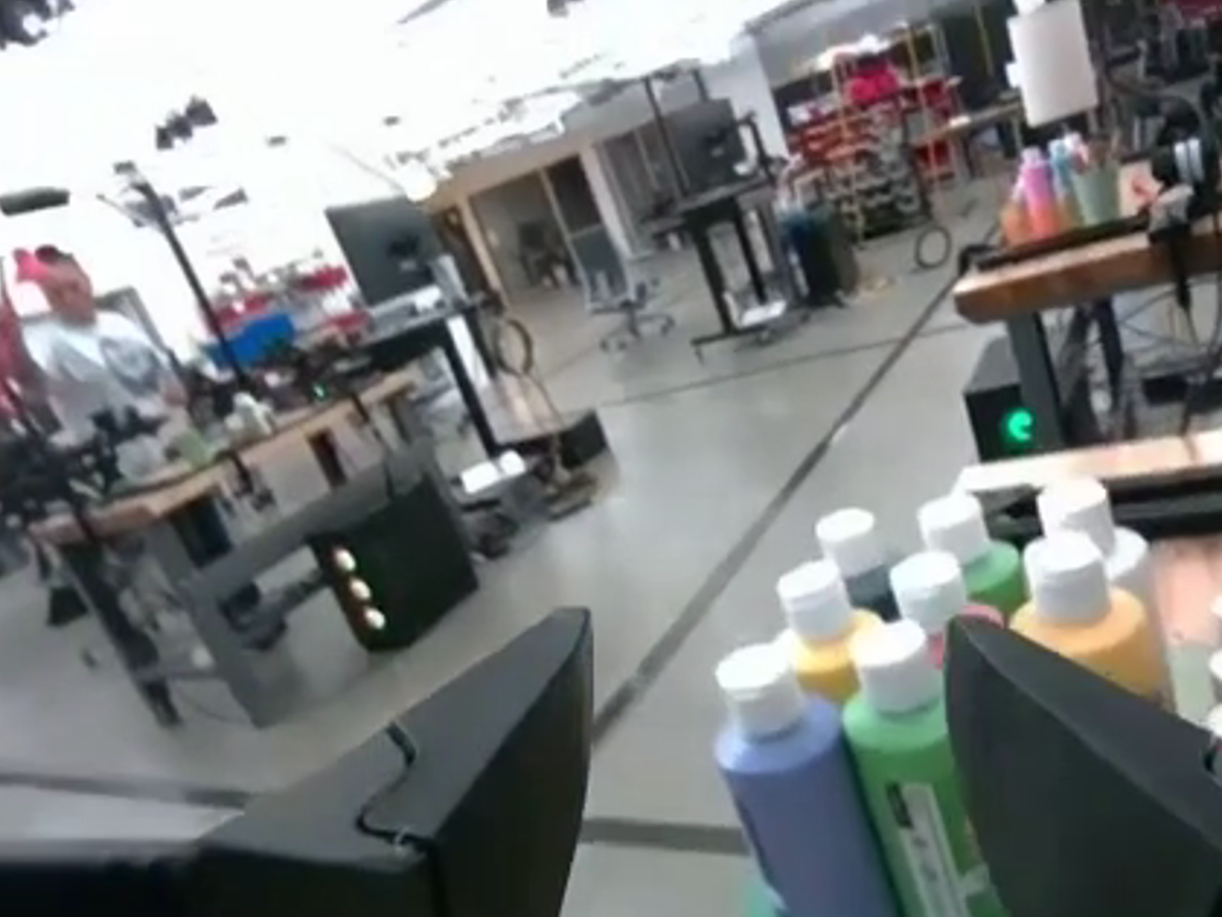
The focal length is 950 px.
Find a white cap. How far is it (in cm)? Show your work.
Position in the image: (903, 679)
Edges: (885, 628), (910, 708)
Apparent span = sqrt((910 - 885)^2 + (708 - 628)^2) = 84 px
True span ≈ 2.9 cm
Depth = focal length * true span / apparent span = 950 * 2.9 / 84 = 32.8 cm
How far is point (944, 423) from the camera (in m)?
3.494
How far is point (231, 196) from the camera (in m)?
4.758
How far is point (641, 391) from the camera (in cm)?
554.4
